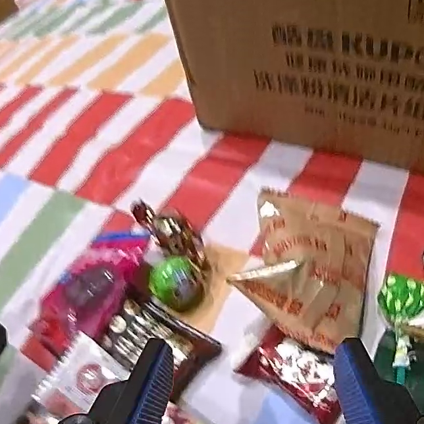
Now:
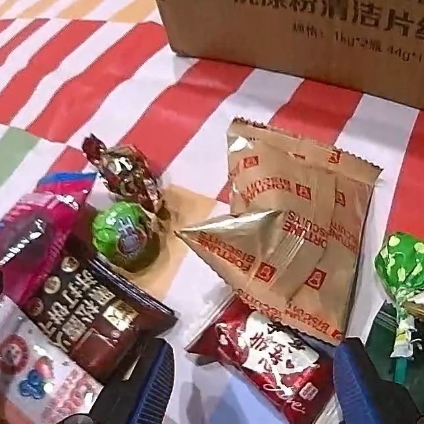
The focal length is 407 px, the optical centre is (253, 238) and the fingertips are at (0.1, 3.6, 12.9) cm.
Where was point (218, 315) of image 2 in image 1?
[259, 342]
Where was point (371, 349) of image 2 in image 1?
[377, 362]
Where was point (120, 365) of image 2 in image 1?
[177, 386]
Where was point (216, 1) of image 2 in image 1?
[239, 86]
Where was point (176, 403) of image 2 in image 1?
[226, 411]
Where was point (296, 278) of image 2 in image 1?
[318, 311]
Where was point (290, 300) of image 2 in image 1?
[314, 328]
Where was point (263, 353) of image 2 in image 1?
[295, 368]
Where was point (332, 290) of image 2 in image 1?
[345, 319]
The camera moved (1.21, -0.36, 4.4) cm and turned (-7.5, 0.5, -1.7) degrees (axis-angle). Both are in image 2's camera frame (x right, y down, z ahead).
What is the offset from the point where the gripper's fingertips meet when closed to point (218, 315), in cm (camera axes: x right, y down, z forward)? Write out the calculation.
In image 1: (259, 342)
Lens distortion: small
Corrected for the turn = (259, 342) rotated by (7.5, -0.5, 1.7) degrees = (253, 287)
Parallax in x = 253 - 218 = 35 px
Pixels from centre = 253 - 253 = 0 px
Depth = (focal length · move right - pixels from centre · move ahead) / parallax = (407 · 1.21 - 0 · 4.4) / 35 = (492.47 - 0) / 35 = 492.47 / 35 = 14.1 cm
Right of the camera = (x - centre x) · depth / focal length = (218 - 253) · 14.1 / 407 = -1.2 cm
Down from the camera = (y - centre y) · depth / focal length = (315 - 238) · 14.1 / 407 = 2.7 cm
From the fingertips = (right, down, depth) - fingertips = (-1.2, 2.7, 14.1) - (0.1, 3.6, 12.9) = (-1.3, -0.9, 1.2) cm
If I closed now, would that point be between the fingertips? maybe
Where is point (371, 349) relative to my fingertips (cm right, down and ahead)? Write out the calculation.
In image 1: (377, 362)
Lens distortion: too large to triangulate
Depth by eye ≈ 13.7 cm
Right of the camera ≈ 4.2 cm
Down from the camera ≈ 4.0 cm
From the fingertips = (right, down, depth) - fingertips = (4.2, 4.0, 13.7) - (0.1, 3.6, 12.9) = (4.1, 0.4, 0.8) cm
If I closed now, would that point be between the fingertips? maybe
